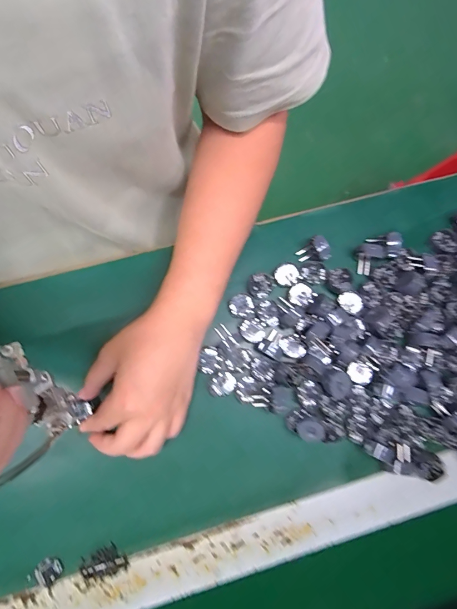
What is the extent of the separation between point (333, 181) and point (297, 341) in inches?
52.15

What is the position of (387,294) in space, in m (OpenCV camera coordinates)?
(0.175, -0.011, 0.384)

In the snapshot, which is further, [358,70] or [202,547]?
[358,70]

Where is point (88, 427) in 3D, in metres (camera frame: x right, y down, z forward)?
(-0.133, 0.117, 0.331)

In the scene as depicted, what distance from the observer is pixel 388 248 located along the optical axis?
383mm

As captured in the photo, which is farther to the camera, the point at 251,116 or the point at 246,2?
the point at 251,116

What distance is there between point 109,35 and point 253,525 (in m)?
0.415

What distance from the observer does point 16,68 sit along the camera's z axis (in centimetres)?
18.8

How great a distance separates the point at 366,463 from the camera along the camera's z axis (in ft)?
1.194

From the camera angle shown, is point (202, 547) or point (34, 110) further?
point (202, 547)

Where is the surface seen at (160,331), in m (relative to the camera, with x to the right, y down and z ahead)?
(-0.061, 0.024, 0.315)

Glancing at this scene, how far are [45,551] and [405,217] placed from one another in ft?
1.711

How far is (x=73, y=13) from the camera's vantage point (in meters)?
0.178

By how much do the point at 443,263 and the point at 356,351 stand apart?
0.144m

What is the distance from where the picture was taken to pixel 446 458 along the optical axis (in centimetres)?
36.4

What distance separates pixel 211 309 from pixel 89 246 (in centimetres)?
14.1

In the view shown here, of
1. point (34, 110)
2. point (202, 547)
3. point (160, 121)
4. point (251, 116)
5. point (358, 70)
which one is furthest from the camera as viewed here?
point (358, 70)

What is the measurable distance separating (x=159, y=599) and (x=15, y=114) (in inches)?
16.68

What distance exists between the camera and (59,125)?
0.227 meters

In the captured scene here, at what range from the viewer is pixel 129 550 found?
34.2 cm

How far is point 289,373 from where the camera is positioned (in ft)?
1.193

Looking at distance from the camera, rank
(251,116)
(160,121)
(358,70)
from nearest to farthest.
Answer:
(160,121)
(251,116)
(358,70)

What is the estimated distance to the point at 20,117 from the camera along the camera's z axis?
21.0 centimetres
